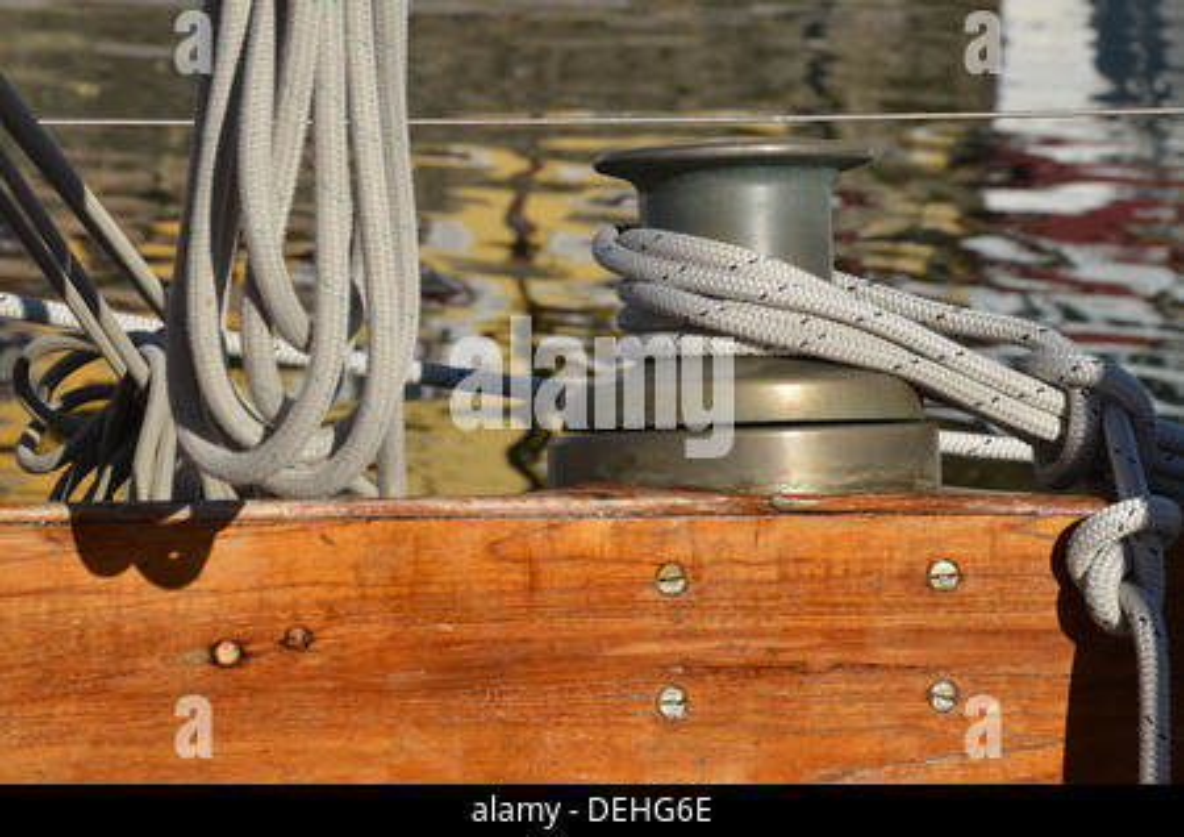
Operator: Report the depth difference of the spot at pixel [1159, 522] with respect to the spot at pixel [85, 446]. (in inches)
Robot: Roughly -7.5 inches.
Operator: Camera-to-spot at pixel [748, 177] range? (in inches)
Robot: The camera is 35.4 inches from the spot at pixel [748, 177].
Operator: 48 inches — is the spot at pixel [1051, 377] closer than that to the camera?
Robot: Yes.
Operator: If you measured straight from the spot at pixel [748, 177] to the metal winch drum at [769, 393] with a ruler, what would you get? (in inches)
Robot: I get 3.4 inches.
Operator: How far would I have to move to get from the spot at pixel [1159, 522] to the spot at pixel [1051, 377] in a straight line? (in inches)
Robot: They're about 3.4 inches apart.
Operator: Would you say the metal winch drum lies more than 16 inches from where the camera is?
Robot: Yes.
